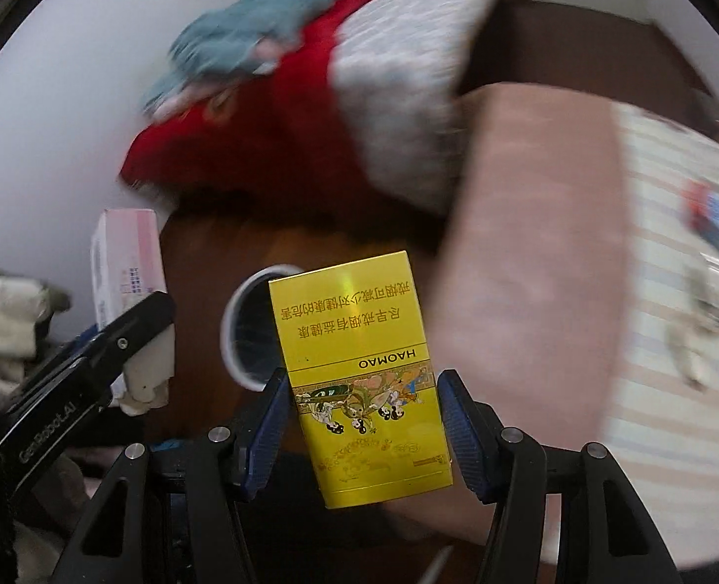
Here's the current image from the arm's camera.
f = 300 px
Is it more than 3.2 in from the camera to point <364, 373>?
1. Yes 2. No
1. Yes
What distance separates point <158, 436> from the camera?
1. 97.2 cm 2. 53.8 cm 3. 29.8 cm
1. 97.2 cm
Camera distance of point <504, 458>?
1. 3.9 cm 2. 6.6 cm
2. 6.6 cm
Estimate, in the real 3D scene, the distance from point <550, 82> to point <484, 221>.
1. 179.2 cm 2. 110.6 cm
2. 110.6 cm
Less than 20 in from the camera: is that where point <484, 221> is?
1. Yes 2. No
1. Yes
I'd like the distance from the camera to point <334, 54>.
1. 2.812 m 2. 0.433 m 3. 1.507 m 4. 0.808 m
2. 0.433 m
